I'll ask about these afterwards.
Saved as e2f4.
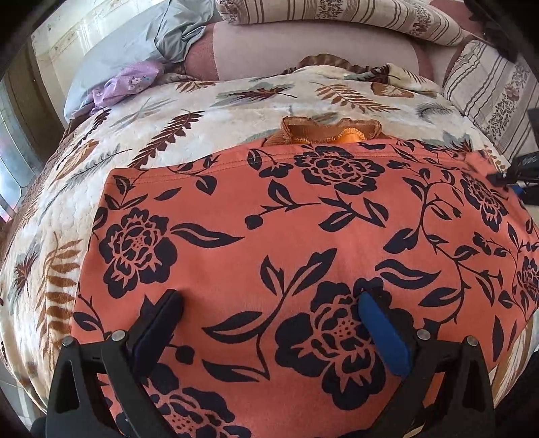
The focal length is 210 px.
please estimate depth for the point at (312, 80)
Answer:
It's 14 inches away.
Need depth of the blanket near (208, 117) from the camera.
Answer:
Close to 10 inches.
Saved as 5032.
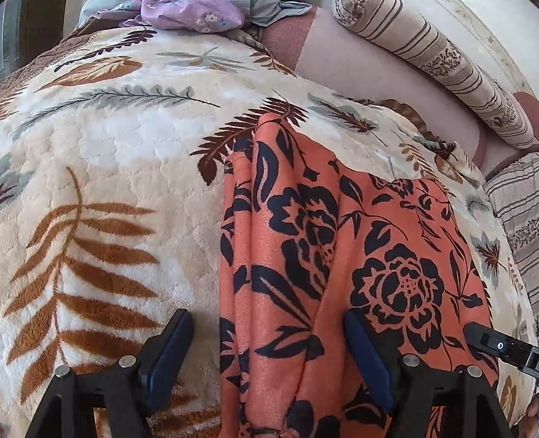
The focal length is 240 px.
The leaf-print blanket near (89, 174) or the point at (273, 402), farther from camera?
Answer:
Looks like the leaf-print blanket near (89, 174).
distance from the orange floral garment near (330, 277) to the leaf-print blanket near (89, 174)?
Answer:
The distance is about 7 inches.
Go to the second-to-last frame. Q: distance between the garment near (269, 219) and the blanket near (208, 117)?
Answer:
About 9 inches, straight-line.
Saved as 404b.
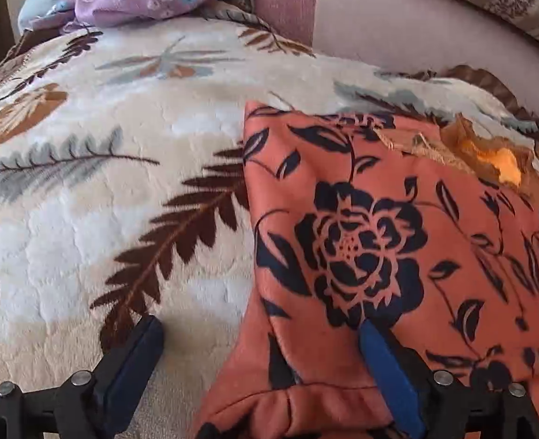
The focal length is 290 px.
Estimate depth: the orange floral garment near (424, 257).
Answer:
It's 5 inches away.
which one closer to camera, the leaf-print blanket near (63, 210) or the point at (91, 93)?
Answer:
That's the leaf-print blanket near (63, 210).
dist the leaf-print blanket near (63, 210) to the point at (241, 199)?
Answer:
~4 inches
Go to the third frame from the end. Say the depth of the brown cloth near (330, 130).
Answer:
Roughly 8 inches from the viewpoint.
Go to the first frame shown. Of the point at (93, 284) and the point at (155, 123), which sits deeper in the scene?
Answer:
The point at (155, 123), it's more distant.
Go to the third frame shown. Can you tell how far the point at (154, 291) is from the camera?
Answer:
Roughly 5 inches.
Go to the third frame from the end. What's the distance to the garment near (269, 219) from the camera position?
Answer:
The camera is 5 inches from the garment near (269, 219).
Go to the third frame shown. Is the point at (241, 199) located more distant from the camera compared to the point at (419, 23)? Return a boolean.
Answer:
False
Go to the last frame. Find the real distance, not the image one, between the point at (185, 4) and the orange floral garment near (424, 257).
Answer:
Approximately 16 inches.
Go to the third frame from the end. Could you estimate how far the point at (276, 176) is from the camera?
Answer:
6 inches.
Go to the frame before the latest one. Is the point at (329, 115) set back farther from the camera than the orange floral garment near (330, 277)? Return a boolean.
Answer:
True
